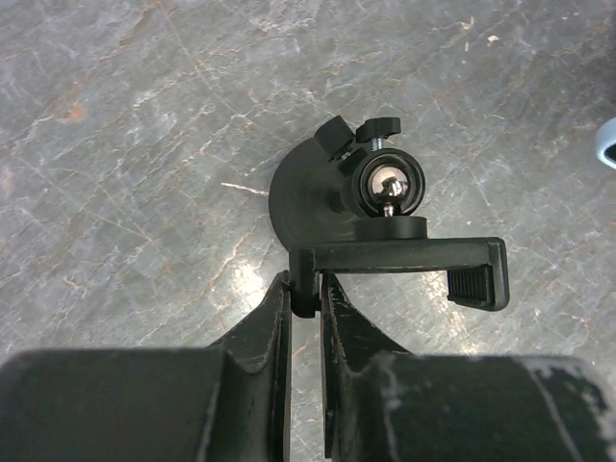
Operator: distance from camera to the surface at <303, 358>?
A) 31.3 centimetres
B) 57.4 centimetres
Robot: A
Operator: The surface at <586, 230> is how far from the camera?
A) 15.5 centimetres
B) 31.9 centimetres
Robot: B
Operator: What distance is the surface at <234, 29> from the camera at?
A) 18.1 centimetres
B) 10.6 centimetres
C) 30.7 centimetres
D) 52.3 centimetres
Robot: C
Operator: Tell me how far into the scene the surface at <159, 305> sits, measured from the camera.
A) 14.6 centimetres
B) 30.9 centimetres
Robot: B
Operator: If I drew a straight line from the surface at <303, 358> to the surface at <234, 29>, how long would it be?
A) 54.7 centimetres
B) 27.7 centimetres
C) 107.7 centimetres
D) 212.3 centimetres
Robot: B
